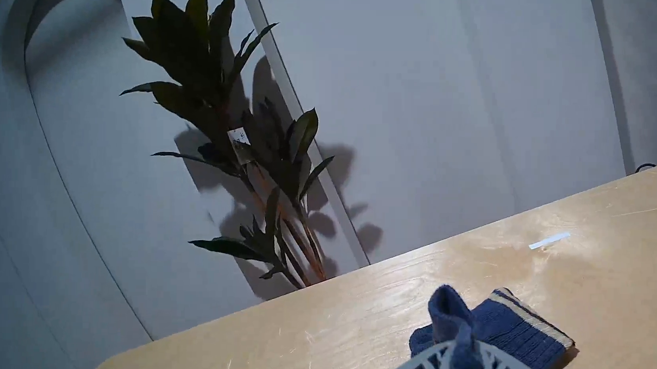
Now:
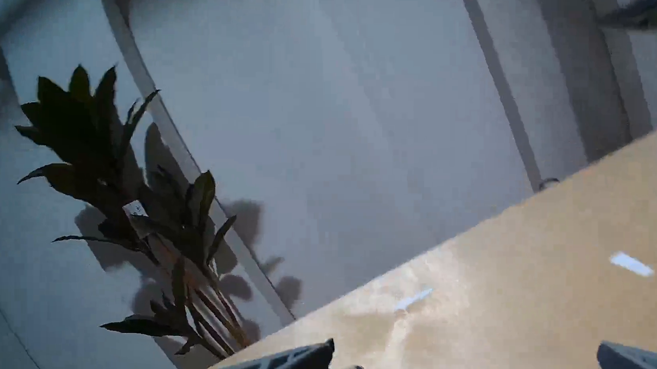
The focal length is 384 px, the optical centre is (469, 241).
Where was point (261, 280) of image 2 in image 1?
[345, 222]
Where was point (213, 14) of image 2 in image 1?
out of view
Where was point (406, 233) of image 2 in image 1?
[488, 200]
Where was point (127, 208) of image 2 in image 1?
[232, 134]
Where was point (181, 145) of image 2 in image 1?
[287, 81]
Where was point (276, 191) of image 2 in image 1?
[371, 139]
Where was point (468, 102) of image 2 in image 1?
[573, 75]
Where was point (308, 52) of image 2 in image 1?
[421, 6]
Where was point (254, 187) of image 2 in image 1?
[351, 132]
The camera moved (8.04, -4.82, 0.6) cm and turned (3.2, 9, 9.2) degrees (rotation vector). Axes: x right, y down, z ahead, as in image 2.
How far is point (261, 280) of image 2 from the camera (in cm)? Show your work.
Match in image 1: (345, 222)
Lens distortion: too large to triangulate
Depth: about 164.0 cm
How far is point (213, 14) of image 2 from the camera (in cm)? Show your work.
Match in image 1: out of view, so can't triangulate
Depth: about 138.2 cm
